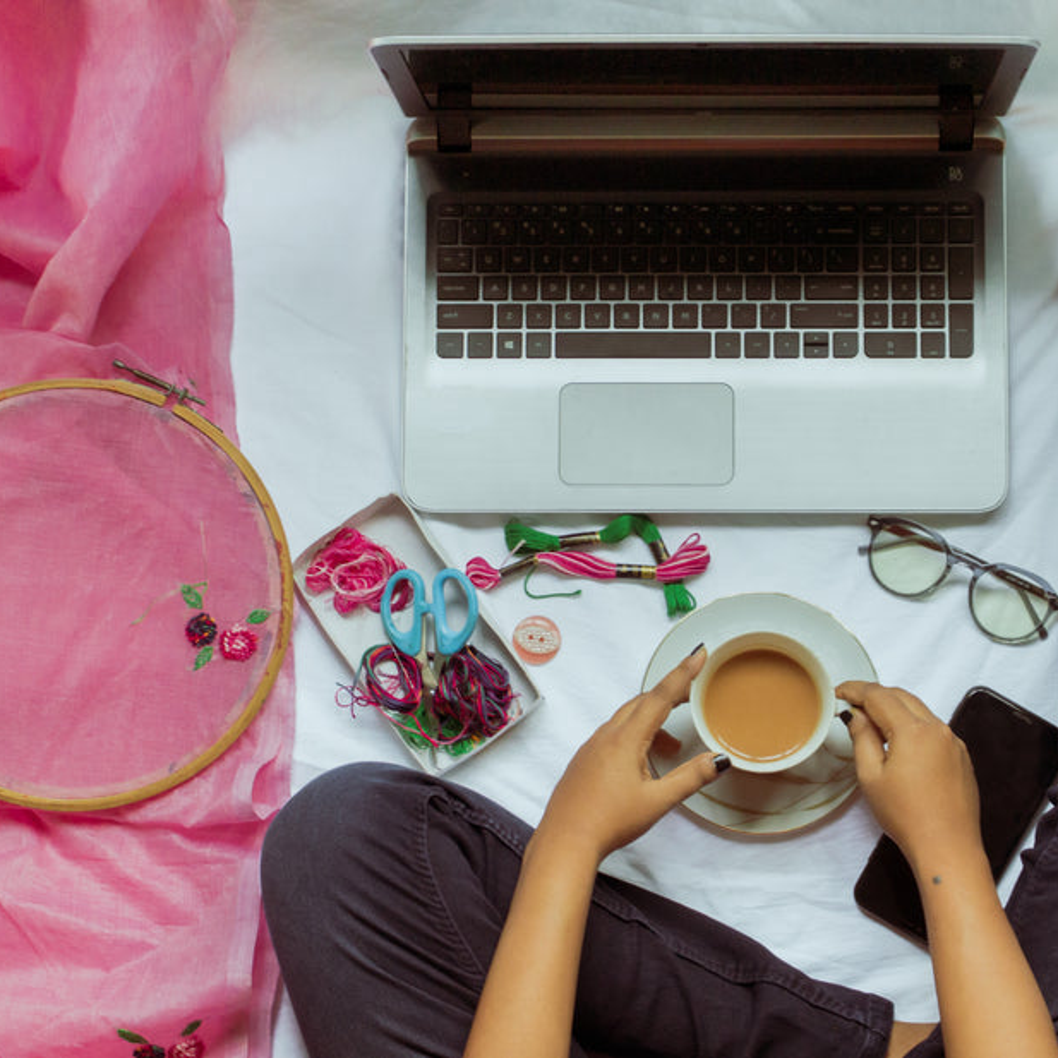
From this photo, how wide is the white tray? A rough figure will do. Don't use digits. -> nine centimetres
Width of the black smartphone greater than 10 centimetres? -> no
Check whether the laptop located at column 705, row 273 measures more than 70 centimetres from side to side. -> no
longest dimension the white tray
A rough figure will do. Don't use digits. -> seventeen centimetres
Looking at this picture, how long is the black smartphone? A rough figure will do. Don't use digits. -> sixteen centimetres
Whats the length of the laptop keyboard
A rough figure will do. Don't use digits. -> thirty-three centimetres
